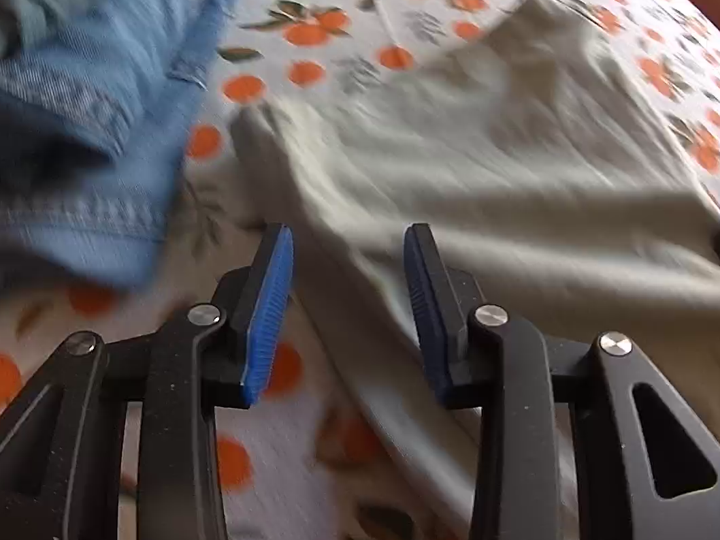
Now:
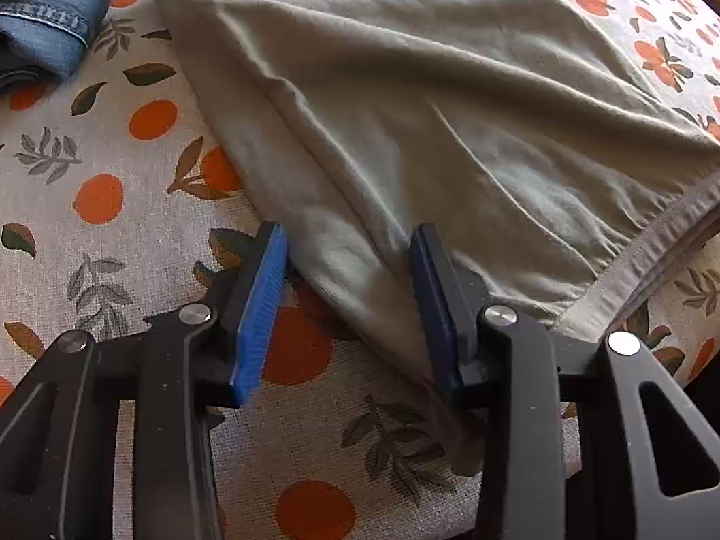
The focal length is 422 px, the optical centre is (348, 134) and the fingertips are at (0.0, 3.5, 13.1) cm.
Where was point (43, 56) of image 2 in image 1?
[109, 275]
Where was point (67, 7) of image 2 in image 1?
[134, 195]
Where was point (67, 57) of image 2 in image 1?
[140, 265]
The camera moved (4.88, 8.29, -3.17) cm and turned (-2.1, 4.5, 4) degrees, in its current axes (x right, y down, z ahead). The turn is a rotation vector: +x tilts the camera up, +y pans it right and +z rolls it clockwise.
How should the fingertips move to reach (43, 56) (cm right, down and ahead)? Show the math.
Same point in image 1: (109, 275)
Lens distortion: too large to triangulate
Depth ≈ 14.5 cm
Right of the camera ≈ -13.2 cm
Down from the camera ≈ -3.4 cm
Offset = (right, down, depth) − fingertips = (-13.2, -3.4, 14.5) − (0.0, 3.5, 13.1) = (-13.2, -6.9, 1.4) cm
Between the fingers? no
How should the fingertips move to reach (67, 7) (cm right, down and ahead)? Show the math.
Same point in image 1: (134, 195)
Lens distortion: too large to triangulate
Depth ≈ 15.9 cm
Right of the camera ≈ -13.2 cm
Down from the camera ≈ -5.9 cm
Offset = (right, down, depth) − fingertips = (-13.2, -5.9, 15.9) − (0.0, 3.5, 13.1) = (-13.2, -9.4, 2.8) cm
Between the fingers? no
